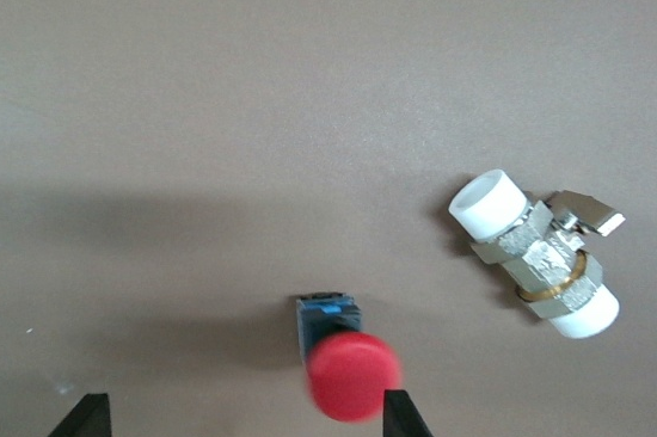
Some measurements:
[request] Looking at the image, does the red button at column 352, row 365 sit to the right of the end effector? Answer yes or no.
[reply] yes
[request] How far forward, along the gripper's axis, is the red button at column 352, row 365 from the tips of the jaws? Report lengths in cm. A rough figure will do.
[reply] approximately 3 cm
